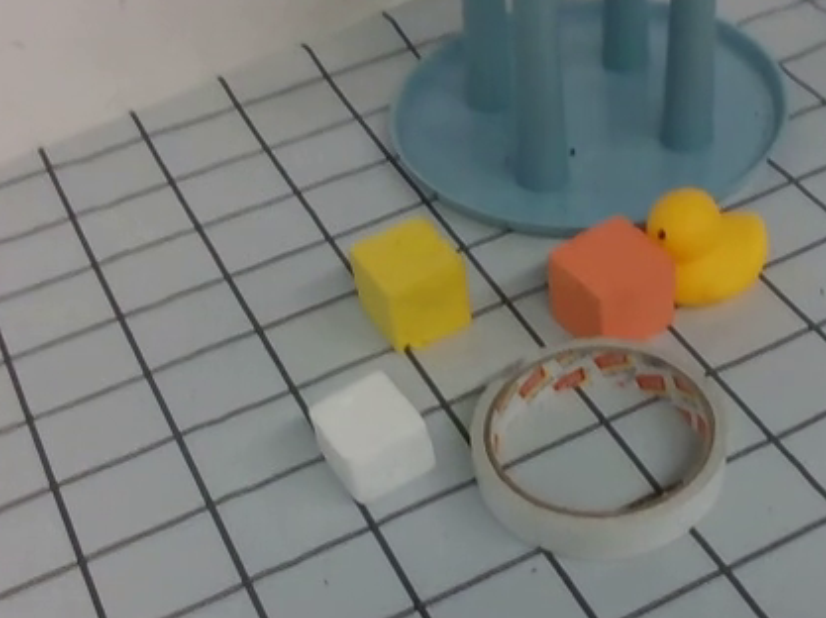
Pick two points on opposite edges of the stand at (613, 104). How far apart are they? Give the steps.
True size ≈ 18.9 cm
Edge pixels: (395, 104), (783, 104)
Apparent size = 783 - 395 = 388 px
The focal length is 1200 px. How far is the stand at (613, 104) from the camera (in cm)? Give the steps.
Distance from the camera = focal length * true size / apparent size = 1200 * 18.9 / 388 = 58.5 cm
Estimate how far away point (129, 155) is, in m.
0.60
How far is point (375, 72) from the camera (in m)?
0.63
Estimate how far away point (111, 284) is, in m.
0.53
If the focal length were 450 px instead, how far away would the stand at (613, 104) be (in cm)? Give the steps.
Distance from the camera = focal length * true size / apparent size = 450 * 18.9 / 388 = 21.9 cm
